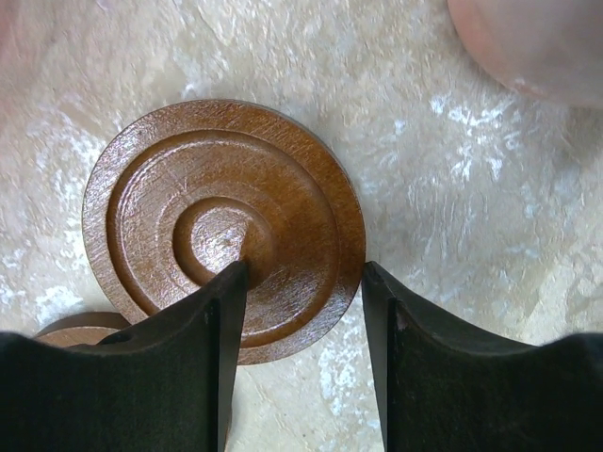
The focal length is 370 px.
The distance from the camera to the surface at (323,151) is 13.3 cm.
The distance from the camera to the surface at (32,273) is 16.2 cm.
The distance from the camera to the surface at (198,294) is 10.8 cm.
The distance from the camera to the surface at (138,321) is 15.8 cm.
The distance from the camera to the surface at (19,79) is 13.5 cm.
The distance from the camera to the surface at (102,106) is 13.7 cm.
